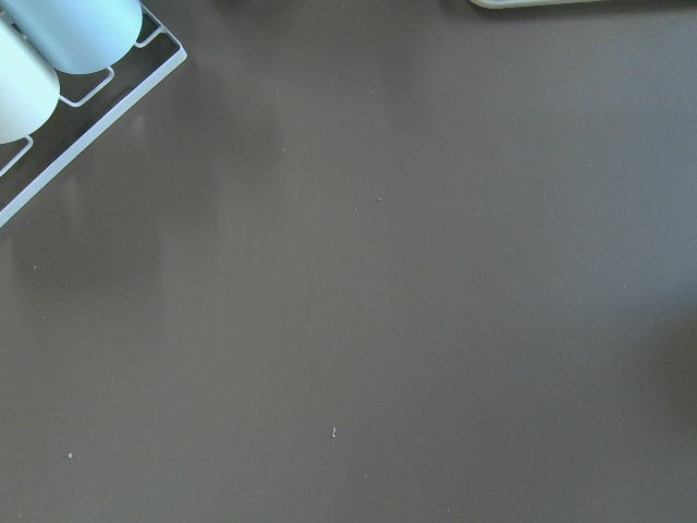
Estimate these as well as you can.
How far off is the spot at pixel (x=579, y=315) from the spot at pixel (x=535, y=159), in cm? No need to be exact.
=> About 14 cm
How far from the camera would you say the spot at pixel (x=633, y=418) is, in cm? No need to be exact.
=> About 41 cm
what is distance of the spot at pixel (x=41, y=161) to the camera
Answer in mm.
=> About 422 mm
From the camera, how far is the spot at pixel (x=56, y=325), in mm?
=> About 410 mm
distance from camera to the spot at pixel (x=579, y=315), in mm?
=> About 417 mm
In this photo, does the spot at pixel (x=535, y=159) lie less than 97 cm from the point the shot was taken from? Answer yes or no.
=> Yes
